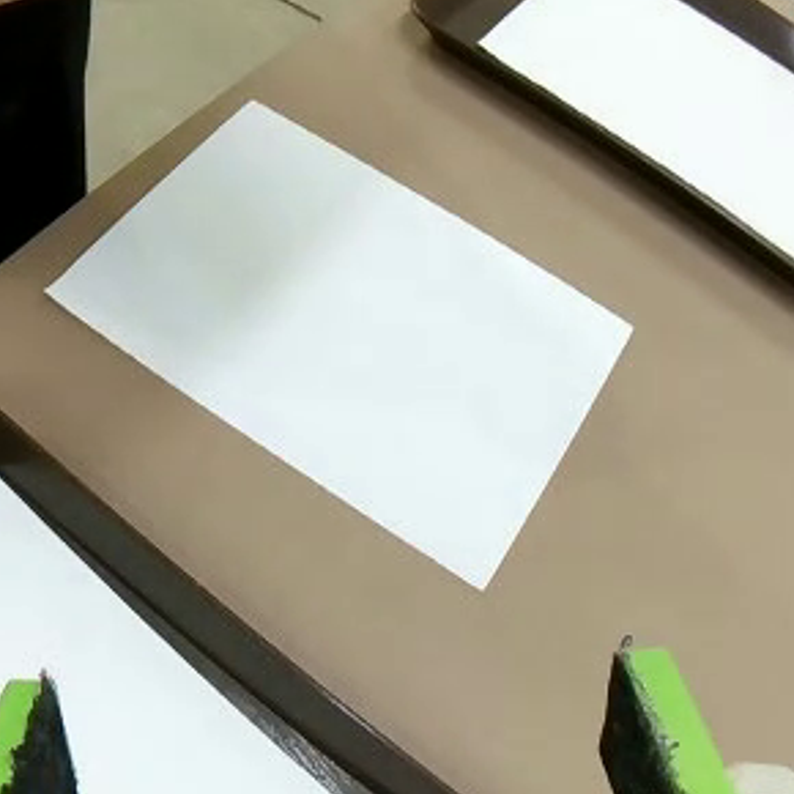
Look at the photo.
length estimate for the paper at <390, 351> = 292 mm
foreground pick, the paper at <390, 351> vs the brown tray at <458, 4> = the paper
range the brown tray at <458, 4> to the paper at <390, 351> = 325 mm
